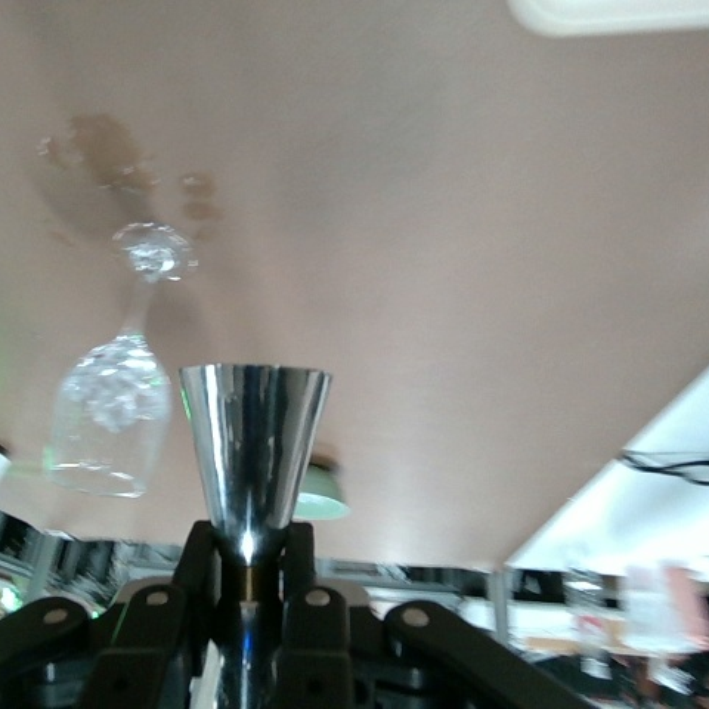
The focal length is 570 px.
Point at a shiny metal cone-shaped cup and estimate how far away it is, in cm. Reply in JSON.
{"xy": [254, 414], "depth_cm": 13.5}
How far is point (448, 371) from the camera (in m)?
0.594
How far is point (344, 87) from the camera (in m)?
0.326
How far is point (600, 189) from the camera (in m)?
0.371
